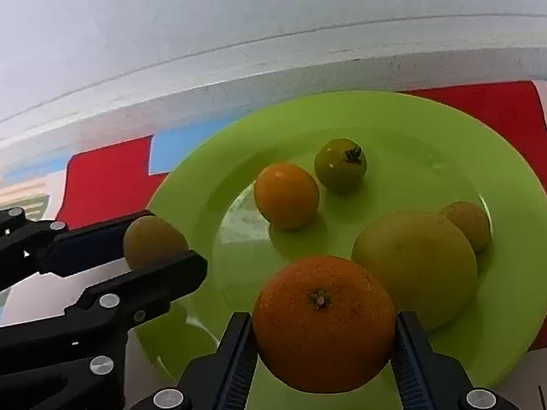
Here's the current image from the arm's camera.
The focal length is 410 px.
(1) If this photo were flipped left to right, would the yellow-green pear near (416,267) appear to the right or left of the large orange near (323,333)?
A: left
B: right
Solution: A
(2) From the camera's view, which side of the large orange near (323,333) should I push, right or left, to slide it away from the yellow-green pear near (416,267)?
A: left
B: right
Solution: B
